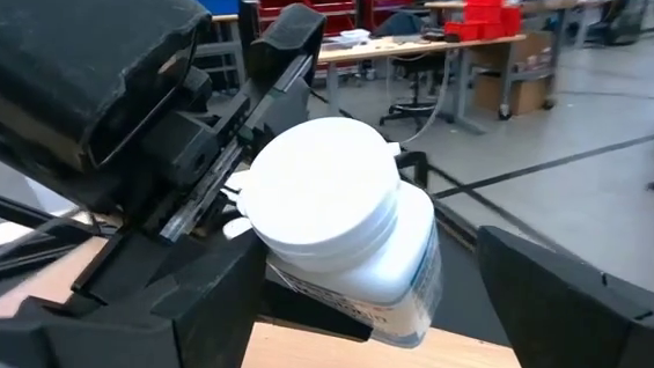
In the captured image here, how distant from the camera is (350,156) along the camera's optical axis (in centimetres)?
9.9

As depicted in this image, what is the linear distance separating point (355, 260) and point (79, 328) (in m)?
0.07

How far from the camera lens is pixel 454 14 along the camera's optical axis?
2937 mm

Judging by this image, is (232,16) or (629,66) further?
(629,66)

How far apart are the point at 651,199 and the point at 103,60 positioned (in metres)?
2.73

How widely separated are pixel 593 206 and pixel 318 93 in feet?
9.71

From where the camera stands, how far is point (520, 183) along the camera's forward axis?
231.7 cm

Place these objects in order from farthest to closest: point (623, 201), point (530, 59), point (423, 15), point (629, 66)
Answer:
1. point (629, 66)
2. point (423, 15)
3. point (530, 59)
4. point (623, 201)

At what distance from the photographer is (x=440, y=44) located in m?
2.61

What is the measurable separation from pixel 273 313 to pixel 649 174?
9.853 feet

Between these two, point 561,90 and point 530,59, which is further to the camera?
point 561,90

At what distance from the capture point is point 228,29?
13.079ft

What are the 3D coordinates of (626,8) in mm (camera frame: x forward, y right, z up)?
(4420, 3657, 2139)

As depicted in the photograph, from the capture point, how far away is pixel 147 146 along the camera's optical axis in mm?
137

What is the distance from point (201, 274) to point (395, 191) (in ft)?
0.16

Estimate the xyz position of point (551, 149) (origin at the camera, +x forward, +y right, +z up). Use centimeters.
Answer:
(267.3, 163.1, 24.8)

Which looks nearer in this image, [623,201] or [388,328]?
[388,328]

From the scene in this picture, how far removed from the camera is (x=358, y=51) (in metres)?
2.47

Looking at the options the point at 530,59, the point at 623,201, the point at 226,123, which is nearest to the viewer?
the point at 226,123

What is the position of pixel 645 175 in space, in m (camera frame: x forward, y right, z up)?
(2.301, 2.006, 0.055)

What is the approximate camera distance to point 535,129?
304.7cm

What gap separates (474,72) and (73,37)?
3.83 meters

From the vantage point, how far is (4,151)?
0.13 meters
